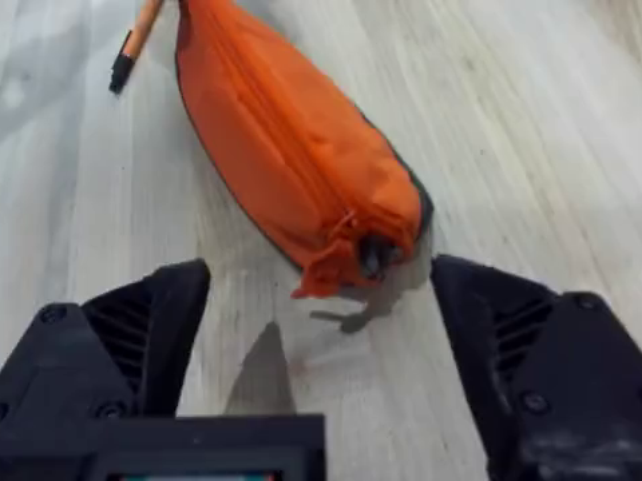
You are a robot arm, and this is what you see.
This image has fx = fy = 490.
- Depth-wise, point (270,100) or point (618,32): which comes first?
A) point (618,32)
B) point (270,100)
- B
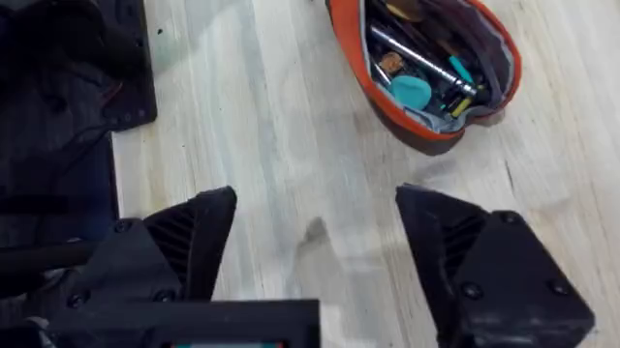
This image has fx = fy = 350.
- Depth-wise, point (488,244) or point (324,203): which comes first?
A) point (324,203)
B) point (488,244)
- B
